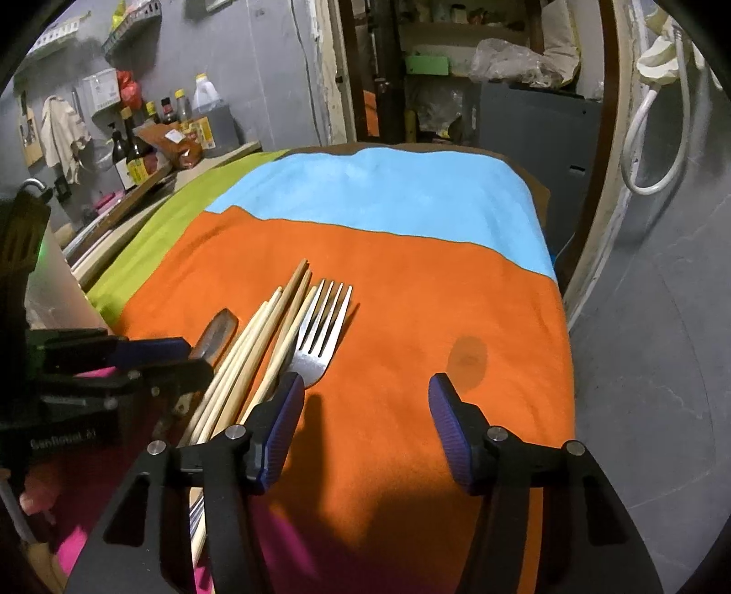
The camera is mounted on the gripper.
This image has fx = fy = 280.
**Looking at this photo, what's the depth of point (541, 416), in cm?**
10.6cm

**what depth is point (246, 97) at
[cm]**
54.1cm

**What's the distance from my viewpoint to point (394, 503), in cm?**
9.2cm

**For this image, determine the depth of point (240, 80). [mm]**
505mm

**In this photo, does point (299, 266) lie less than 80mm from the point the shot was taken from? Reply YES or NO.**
NO

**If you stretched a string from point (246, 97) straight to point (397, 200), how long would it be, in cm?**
64.2cm

